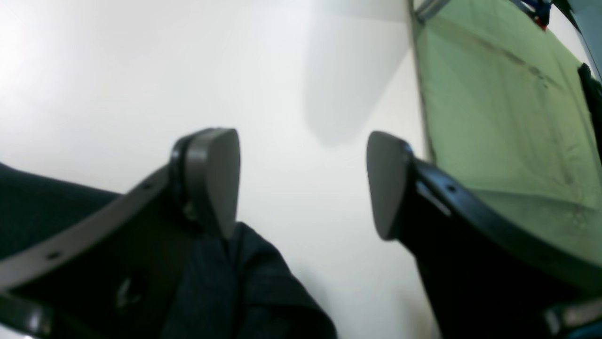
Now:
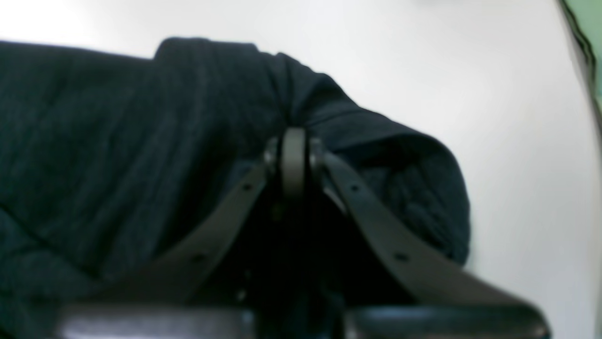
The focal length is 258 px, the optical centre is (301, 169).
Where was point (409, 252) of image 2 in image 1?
on the gripper
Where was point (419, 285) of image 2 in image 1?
on the gripper
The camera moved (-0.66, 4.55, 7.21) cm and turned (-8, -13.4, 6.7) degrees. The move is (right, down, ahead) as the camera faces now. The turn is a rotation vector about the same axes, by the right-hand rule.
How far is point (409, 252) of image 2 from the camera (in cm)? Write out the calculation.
In image 1: it moves with the camera, so can't triangulate
Depth ≈ 5.8 cm
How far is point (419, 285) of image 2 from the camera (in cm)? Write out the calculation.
In image 1: it moves with the camera, so can't triangulate
Depth ≈ 4.8 cm
